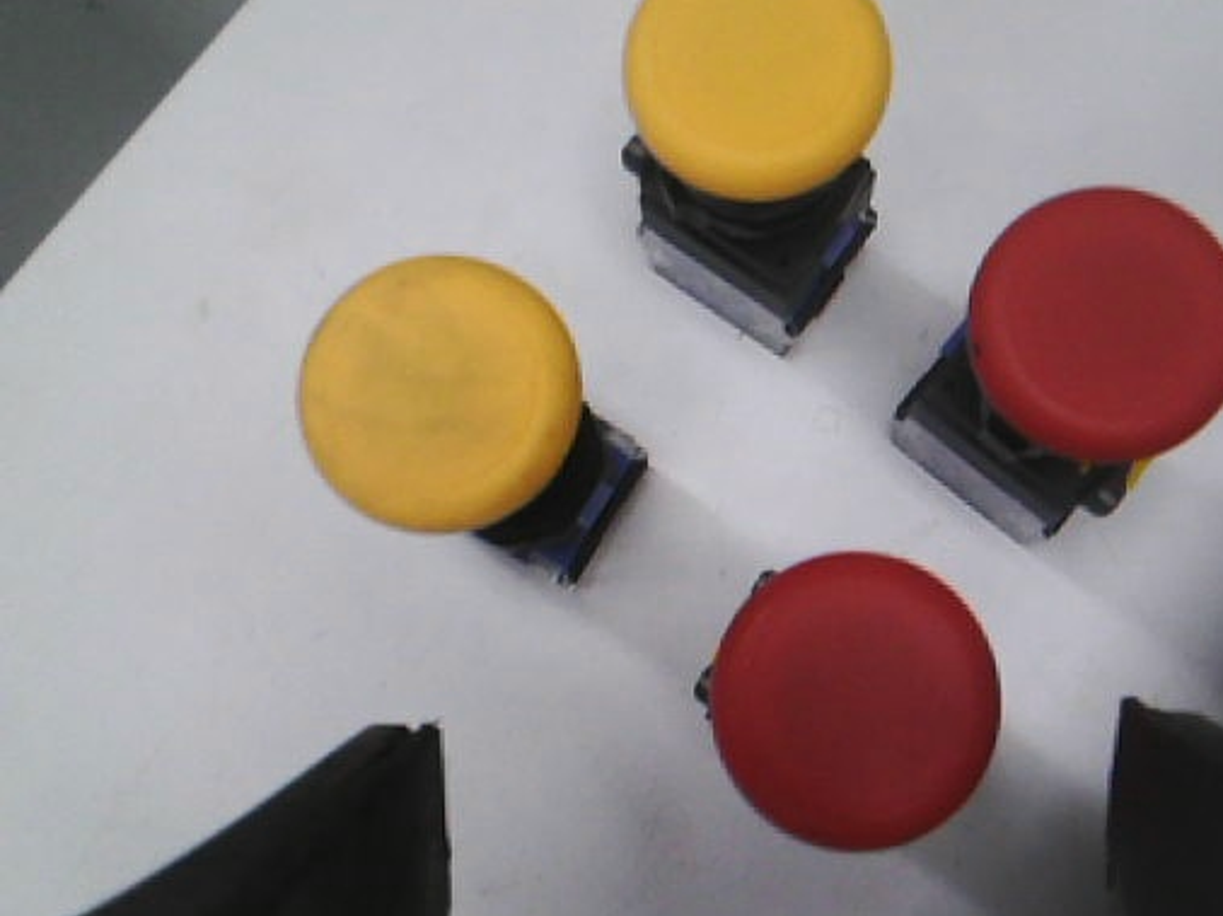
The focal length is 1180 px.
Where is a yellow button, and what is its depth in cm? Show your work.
Location: (755, 90)
Edge pixels: (629, 97), (885, 97)
Apparent size = 885 - 629 = 256 px
Real size: about 3.6 cm
Distance = focal length * real size / apparent size = 1180 * 3.6 / 256 = 16.6 cm
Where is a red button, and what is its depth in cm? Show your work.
Location: (856, 677)
Edge pixels: (855, 554), (855, 849)
Apparent size = 849 - 554 = 295 px
Real size: about 3.8 cm
Distance = focal length * real size / apparent size = 1180 * 3.8 / 295 = 15.2 cm
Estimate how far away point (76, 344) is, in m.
0.24
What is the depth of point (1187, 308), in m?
0.16
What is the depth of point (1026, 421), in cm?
16.3
